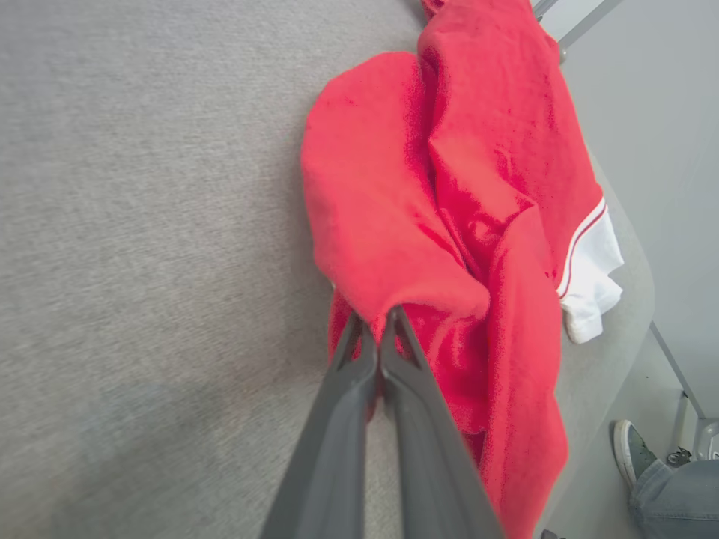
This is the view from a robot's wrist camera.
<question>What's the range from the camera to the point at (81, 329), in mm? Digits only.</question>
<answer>123</answer>
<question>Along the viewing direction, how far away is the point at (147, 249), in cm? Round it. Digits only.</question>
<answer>14</answer>
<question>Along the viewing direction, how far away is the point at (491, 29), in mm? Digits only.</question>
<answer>221</answer>
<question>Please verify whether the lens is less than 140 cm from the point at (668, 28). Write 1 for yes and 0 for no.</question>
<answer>1</answer>
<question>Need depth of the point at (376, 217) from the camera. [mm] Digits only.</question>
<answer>158</answer>
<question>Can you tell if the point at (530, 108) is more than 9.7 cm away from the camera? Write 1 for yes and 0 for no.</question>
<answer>1</answer>
